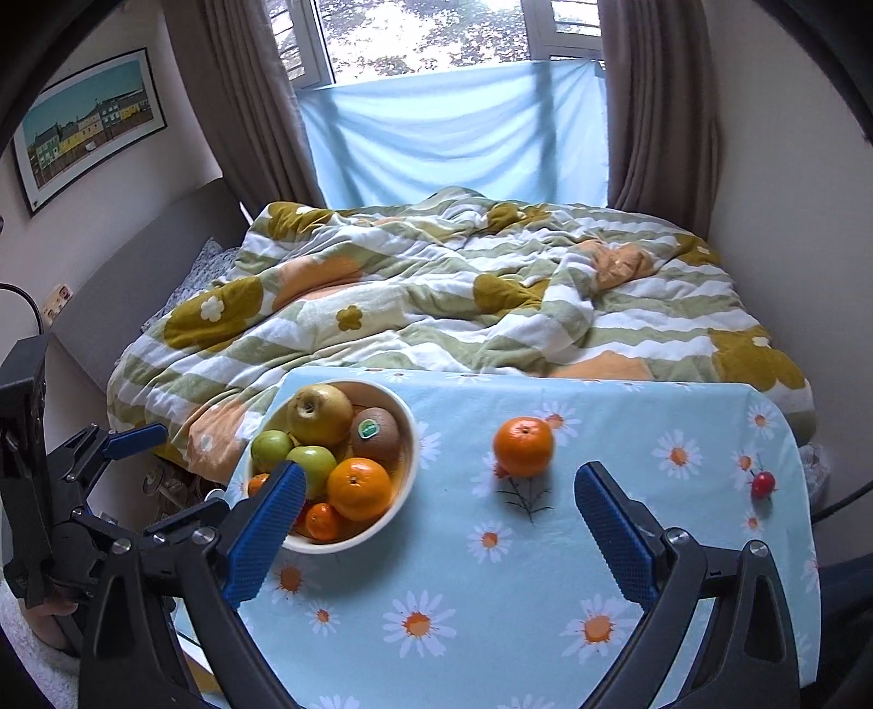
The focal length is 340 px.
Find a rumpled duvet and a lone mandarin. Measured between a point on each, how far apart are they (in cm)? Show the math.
Rumpled duvet: at (436, 295), depth: about 76.5 cm
Lone mandarin: at (522, 446), depth: about 28.0 cm
Difference across the image: about 25.5 cm
Depth difference = 76.5 - 28.0 = 48.5 cm
Straight-line distance = sqrt(difference across the image^2 + depth difference^2) = sqrt(25.5^2 + 48.5^2) = 54.8 cm
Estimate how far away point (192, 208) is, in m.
1.046
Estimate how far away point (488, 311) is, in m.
0.733
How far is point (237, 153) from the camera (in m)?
1.073
